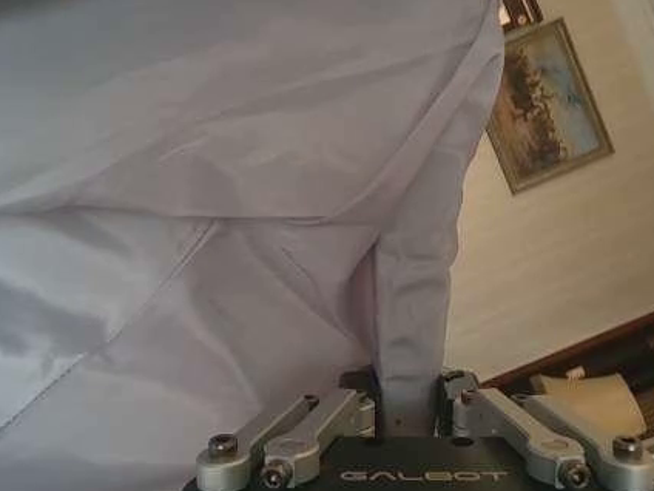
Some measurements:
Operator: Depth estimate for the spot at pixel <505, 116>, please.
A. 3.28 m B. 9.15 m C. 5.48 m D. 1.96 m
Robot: A
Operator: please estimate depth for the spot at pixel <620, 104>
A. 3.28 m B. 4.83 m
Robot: A
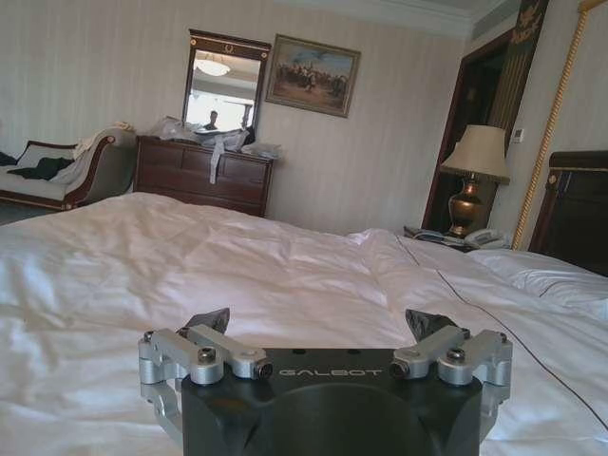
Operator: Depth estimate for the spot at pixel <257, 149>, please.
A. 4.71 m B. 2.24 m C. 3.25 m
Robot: C
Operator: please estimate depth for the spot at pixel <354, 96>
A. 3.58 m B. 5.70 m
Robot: A
